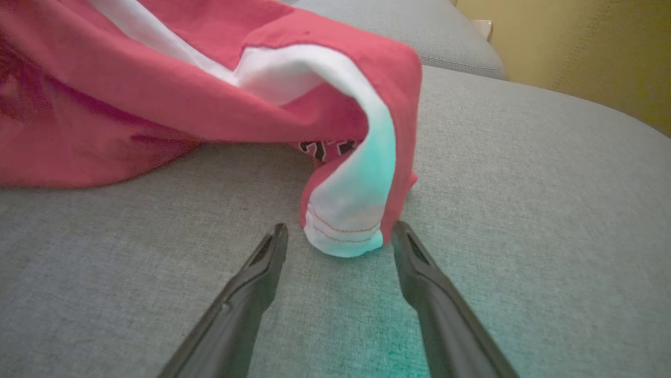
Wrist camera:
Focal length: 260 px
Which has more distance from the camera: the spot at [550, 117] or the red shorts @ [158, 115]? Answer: The spot at [550, 117].
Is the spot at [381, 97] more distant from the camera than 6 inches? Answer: No.
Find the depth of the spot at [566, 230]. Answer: Around 14.9 centimeters.
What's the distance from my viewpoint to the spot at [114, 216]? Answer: Around 12.8 centimeters.
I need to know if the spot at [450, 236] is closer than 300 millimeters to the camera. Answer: Yes.
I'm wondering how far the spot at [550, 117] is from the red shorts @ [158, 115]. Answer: Around 32.9 centimeters.
